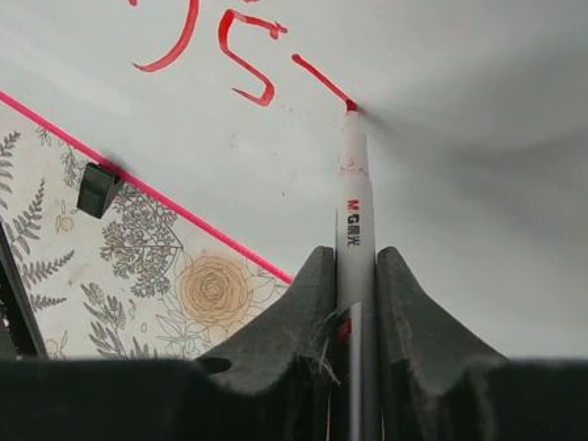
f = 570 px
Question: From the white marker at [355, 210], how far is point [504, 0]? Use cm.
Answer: 6.4cm

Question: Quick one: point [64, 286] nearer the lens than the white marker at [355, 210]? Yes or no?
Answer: no

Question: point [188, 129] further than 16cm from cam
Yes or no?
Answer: yes

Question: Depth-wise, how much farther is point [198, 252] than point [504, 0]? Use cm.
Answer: 18.8cm

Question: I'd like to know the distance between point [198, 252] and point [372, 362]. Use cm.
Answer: 21.5cm

